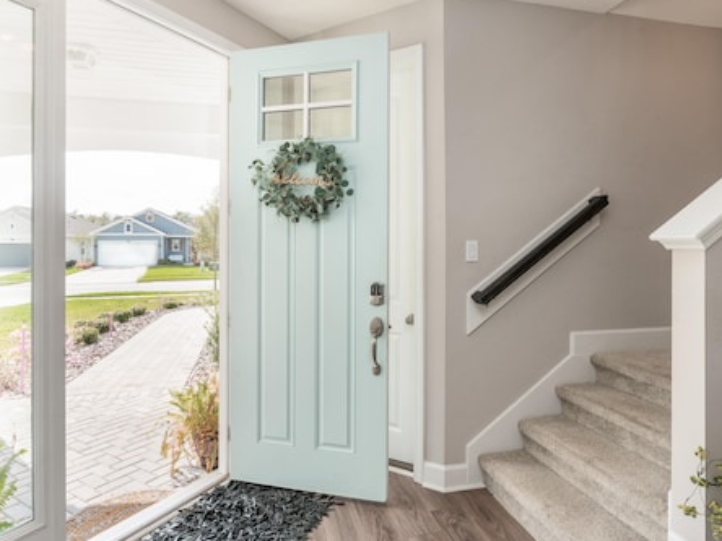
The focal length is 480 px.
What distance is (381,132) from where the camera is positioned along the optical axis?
2358 mm

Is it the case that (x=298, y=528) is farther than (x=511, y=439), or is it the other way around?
(x=511, y=439)

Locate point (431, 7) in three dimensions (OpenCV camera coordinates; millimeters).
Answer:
(386, -1450, 2558)

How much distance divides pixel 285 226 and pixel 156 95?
205 cm

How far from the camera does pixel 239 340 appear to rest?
8.62 feet

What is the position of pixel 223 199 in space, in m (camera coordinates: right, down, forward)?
(-0.78, -0.41, 2.67)

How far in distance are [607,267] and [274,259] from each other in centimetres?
196

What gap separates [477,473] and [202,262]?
2.56 metres

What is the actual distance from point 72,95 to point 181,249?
1.41 meters

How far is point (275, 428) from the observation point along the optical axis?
2.59m

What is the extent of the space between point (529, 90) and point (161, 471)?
3236mm

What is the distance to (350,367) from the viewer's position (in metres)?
2.47

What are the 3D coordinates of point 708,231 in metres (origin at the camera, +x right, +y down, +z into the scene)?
(1.11, -0.13, 1.55)

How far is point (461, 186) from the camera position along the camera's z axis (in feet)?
8.53

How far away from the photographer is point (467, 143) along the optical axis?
8.51 feet

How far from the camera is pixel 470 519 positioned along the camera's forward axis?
93.3 inches

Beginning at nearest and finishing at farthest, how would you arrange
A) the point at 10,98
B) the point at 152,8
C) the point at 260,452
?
the point at 10,98
the point at 152,8
the point at 260,452

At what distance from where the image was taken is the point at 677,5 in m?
2.84

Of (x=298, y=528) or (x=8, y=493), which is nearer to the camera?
(x=8, y=493)

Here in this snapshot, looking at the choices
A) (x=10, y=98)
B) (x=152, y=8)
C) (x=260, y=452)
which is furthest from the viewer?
(x=260, y=452)

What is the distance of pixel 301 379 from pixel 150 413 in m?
1.68

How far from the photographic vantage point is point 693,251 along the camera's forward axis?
5.31 feet

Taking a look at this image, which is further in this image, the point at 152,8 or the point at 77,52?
the point at 77,52
